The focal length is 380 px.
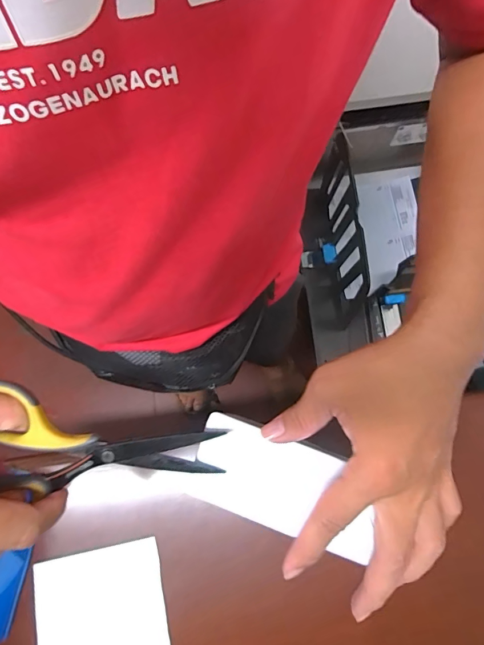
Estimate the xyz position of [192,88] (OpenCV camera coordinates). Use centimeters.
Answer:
(-2.1, -9.8, 16.1)

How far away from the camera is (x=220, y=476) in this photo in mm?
259

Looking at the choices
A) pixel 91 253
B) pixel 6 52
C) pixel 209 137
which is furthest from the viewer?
pixel 91 253

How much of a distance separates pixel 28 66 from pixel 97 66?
2.4 cm

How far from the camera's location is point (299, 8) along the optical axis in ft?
0.491

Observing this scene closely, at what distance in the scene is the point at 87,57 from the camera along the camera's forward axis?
142mm

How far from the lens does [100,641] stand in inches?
16.55

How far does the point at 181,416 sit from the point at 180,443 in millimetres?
996

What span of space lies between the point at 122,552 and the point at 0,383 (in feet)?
0.962

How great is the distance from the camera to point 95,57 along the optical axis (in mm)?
143

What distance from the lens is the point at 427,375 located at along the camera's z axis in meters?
0.217

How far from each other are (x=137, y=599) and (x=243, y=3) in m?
0.530

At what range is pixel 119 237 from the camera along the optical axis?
0.227 metres

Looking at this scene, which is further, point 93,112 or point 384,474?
point 384,474

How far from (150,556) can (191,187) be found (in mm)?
419

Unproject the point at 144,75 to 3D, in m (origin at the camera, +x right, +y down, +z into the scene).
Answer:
(-0.039, -0.100, 0.155)

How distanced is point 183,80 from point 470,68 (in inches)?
7.76

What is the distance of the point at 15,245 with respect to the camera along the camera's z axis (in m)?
0.225

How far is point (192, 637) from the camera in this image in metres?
0.435

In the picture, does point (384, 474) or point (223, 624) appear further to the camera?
point (223, 624)

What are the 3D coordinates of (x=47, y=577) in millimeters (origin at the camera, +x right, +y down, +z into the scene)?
(-217, 284, 428)

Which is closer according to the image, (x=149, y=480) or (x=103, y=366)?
(x=103, y=366)

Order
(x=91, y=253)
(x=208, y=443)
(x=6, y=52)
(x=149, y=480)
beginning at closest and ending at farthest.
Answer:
(x=6, y=52) < (x=91, y=253) < (x=208, y=443) < (x=149, y=480)
